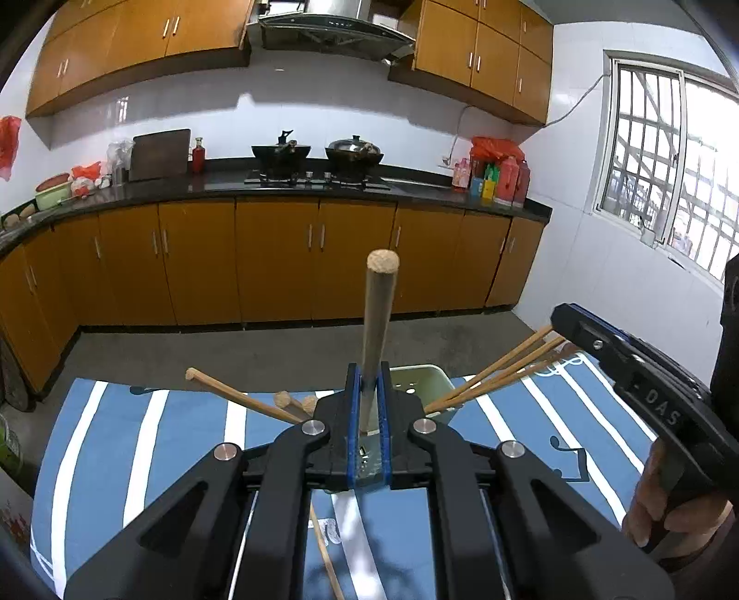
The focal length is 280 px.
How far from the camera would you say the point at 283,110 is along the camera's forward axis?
1.369 metres

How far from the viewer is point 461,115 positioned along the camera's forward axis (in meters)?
1.667

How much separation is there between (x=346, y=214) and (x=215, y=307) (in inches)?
31.72

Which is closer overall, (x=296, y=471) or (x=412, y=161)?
(x=296, y=471)

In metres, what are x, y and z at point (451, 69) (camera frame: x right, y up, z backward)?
(0.465, 1.300, -1.166)

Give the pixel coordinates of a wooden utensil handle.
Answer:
(379, 318)

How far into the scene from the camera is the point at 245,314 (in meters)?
1.392

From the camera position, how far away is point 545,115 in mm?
1437

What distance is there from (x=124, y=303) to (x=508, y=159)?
2.492 meters

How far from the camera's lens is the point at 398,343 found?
61.03 inches

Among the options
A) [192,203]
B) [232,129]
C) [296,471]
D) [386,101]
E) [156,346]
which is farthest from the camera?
[386,101]

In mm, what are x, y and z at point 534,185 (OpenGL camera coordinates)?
(1222, 839, -1728)

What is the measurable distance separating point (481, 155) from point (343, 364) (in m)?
1.677

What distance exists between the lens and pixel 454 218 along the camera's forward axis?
145.6 centimetres

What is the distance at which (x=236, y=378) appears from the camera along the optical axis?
1.156 meters

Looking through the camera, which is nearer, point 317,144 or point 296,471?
point 296,471

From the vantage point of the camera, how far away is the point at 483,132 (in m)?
1.773

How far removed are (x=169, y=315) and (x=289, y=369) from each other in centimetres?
71.9
